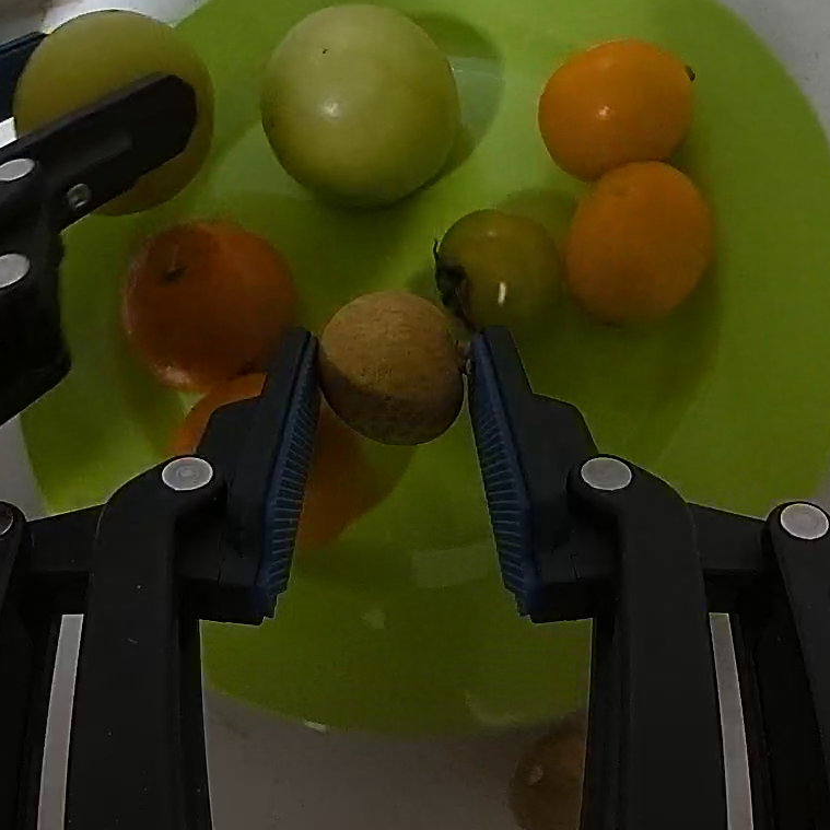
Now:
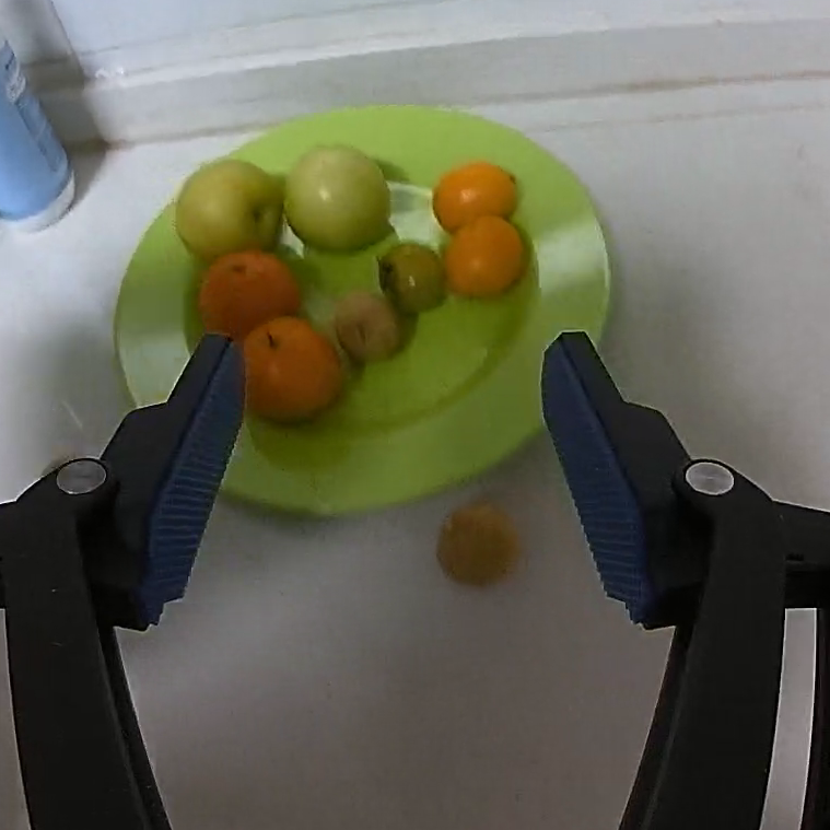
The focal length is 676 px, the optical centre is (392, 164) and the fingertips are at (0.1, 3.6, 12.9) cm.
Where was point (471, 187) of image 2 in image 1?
[608, 95]
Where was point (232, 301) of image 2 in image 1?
[170, 321]
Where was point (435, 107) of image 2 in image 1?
out of view
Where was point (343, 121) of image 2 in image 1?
out of view
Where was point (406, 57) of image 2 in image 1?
out of view
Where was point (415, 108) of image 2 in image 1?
out of view
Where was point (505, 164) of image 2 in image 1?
[668, 45]
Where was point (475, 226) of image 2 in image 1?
[617, 176]
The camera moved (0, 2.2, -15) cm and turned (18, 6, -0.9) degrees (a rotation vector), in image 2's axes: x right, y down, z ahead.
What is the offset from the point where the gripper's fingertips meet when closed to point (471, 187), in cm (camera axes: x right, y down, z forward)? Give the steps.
In image 1: (608, 95)
Lens distortion: small
Corrected for the turn = (608, 95) rotated by (-18, -6, 0.9) degrees = (534, 312)
Shift in y = 312 - 187 = 125 px
Pixels from centre = 312 - 164 = 148 px
Depth = (focal length * move down - pixels from centre * move ahead) / shift = (676 * 2.2 - 148 * (-15)) / 125 = (1487.2 - (-2220)) / 125 = 3707.2 / 125 = 29.7 cm
Right of the camera = (x - centre x) * depth / focal length = (471 - 392) * 29.7 / 676 = 3.5 cm
Down from the camera = (y - centre y) * depth / focal length = (187 - 164) * 29.7 / 676 = 1.0 cm
Offset = (right, down, depth) - fingertips = (3.5, 1.0, 29.7) - (0.1, 3.6, 12.9) = (3.4, -2.6, 16.8) cm
Would the fingertips close on that exact spot? no
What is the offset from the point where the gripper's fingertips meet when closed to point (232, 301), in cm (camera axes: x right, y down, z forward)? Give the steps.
In image 1: (170, 321)
Lens distortion: small
Corrected for the turn = (170, 321) rotated by (-18, -6, 0.9) degrees = (45, 580)
Shift in y = 580 - 301 = 279 px
Pixels from centre = 580 - 164 = 416 px
Depth = (focal length * move down - pixels from centre * move ahead) / shift = (676 * 2.2 - 416 * (-15)) / 279 = (1487.2 - (-6240)) / 279 = 7727.2 / 279 = 27.7 cm
Right of the camera ≈ -6.8 cm
Down from the camera ≈ 5.8 cm
Offset = (right, down, depth) - fingertips = (-6.8, 5.8, 27.7) - (0.1, 3.6, 12.9) = (-6.9, 2.2, 14.8) cm
Would the fingertips close on that exact spot? no
